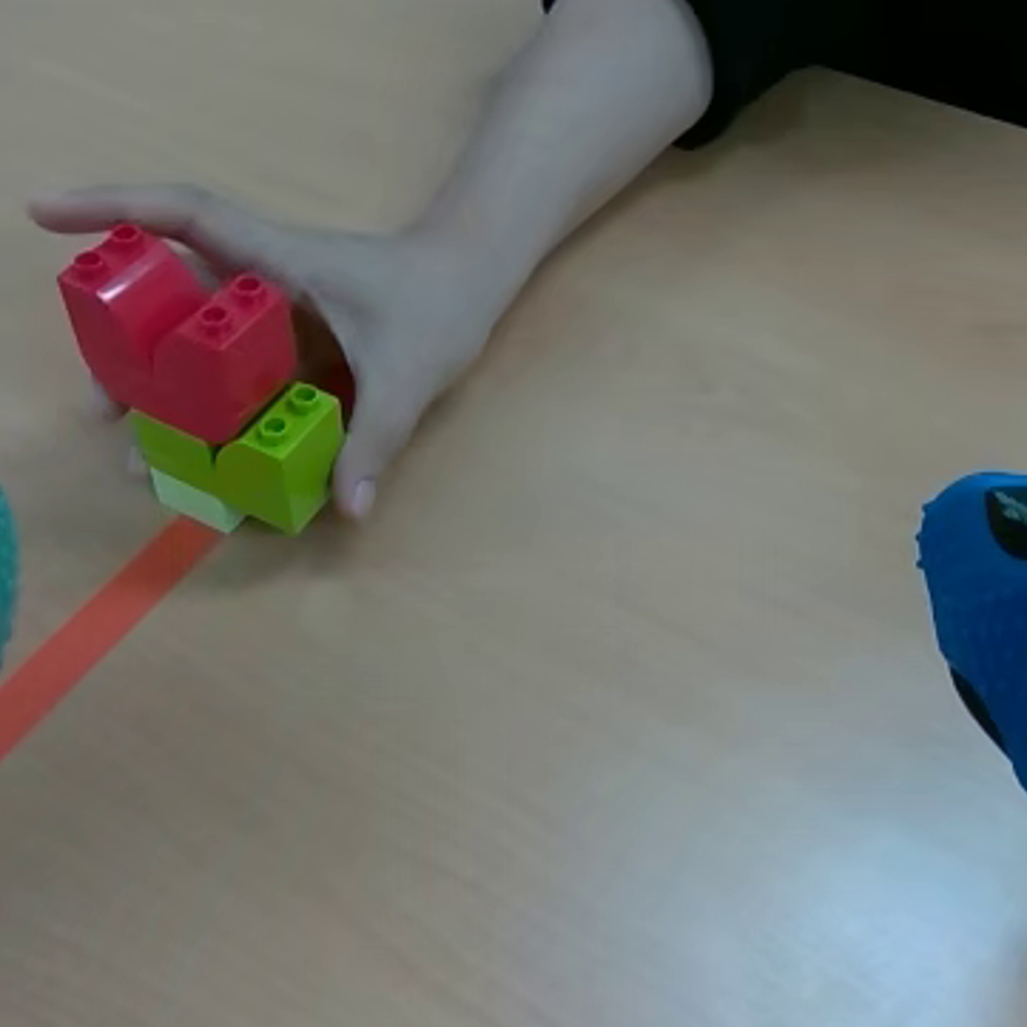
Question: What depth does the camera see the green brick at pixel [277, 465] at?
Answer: The green brick at pixel [277, 465] has a depth from the camera of 14.2 in.

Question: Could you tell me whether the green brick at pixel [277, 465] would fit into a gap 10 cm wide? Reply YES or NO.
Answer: YES.

